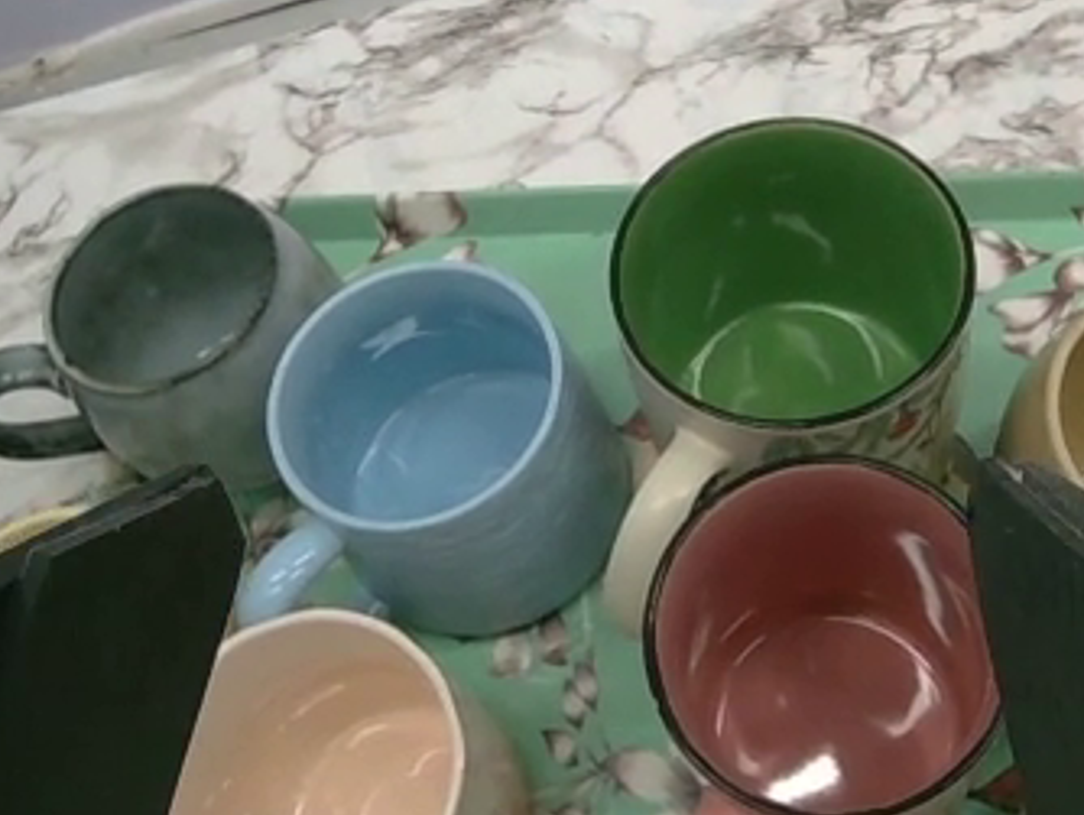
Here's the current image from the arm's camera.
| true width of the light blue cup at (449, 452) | 11 centimetres. |
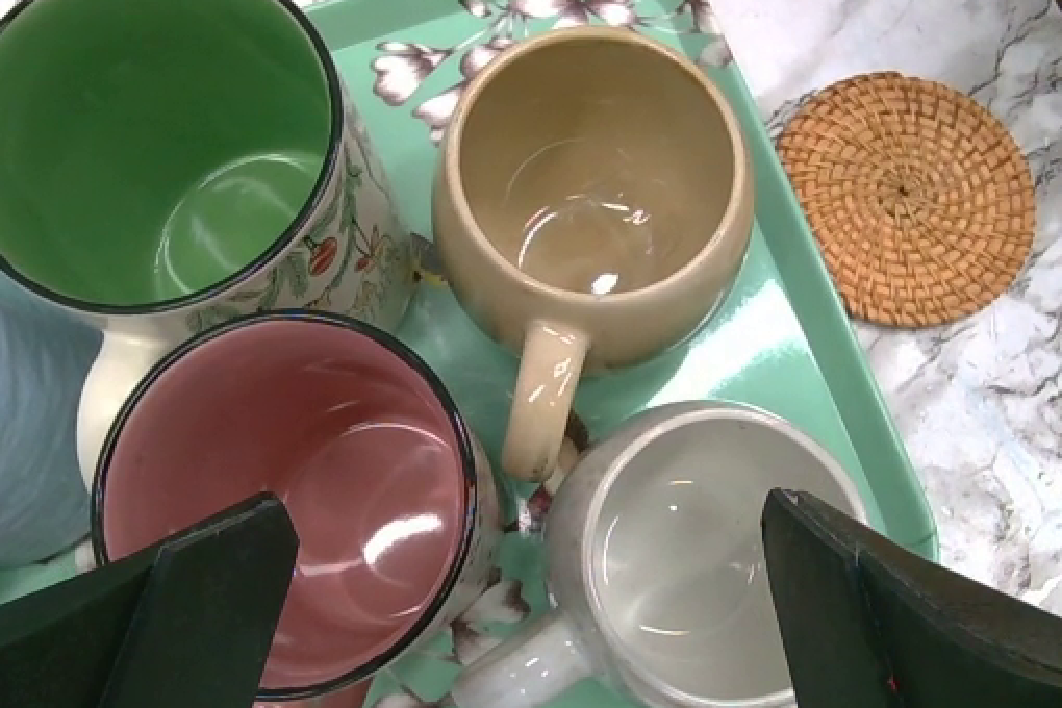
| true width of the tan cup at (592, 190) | 9 centimetres. |
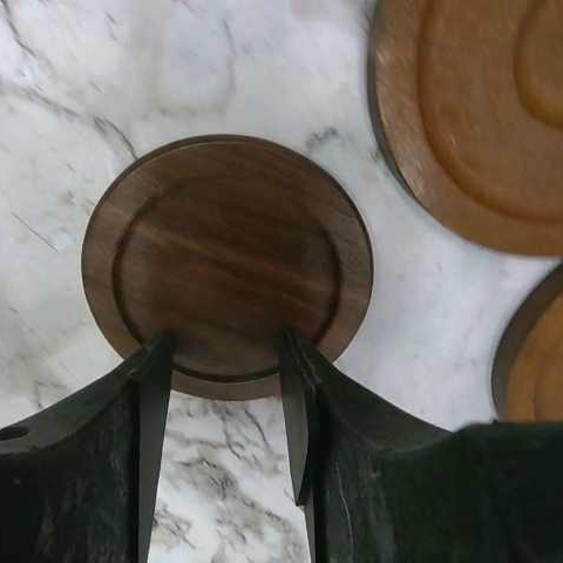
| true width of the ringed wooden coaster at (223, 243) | 9 centimetres. |
